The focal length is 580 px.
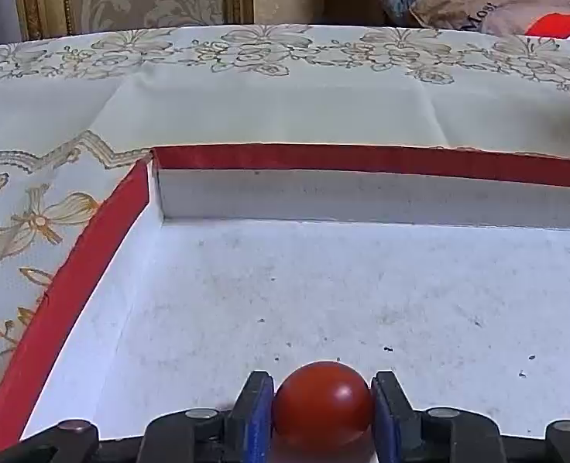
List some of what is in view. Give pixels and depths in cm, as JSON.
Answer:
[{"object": "shallow red-edged cardboard tray", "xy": [451, 164], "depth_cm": 23.4}, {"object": "small glossy red round fruit", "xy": [321, 404], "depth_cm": 13.6}]

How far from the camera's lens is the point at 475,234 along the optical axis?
0.785 feet

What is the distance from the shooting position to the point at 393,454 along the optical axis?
10.3 cm

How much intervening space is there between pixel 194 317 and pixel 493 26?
867 mm

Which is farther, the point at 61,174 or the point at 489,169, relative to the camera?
the point at 61,174

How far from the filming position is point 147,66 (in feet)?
1.385

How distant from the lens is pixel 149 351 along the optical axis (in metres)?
0.190

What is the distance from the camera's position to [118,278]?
0.674 feet

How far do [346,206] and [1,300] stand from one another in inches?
5.75

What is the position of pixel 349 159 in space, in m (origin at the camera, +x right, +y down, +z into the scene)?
(0.026, -0.030, 0.236)

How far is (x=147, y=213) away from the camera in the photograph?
0.234 m

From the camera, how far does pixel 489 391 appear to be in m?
0.173

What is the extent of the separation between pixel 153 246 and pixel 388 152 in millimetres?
104

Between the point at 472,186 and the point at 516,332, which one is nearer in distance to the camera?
the point at 516,332

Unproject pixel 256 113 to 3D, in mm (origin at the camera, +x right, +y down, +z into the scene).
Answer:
(-18, -72, 348)

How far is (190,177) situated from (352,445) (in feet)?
0.429

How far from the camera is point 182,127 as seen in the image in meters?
0.331
